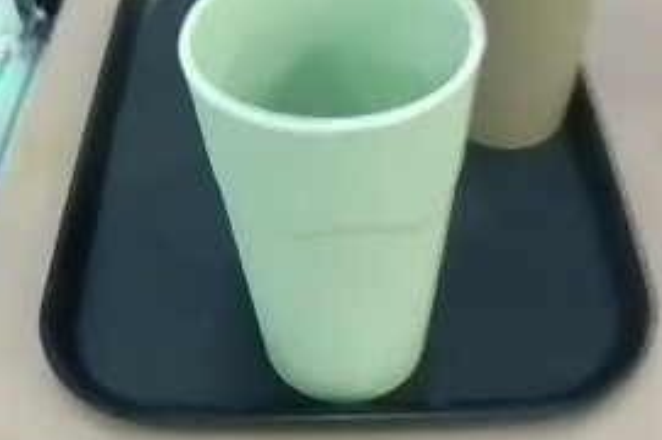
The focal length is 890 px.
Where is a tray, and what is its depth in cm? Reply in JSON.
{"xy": [538, 328], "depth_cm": 36.1}
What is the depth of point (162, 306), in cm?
38.9
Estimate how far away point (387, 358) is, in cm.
32.7
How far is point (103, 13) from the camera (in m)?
0.54
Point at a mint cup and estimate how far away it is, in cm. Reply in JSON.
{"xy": [328, 59], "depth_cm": 29.8}
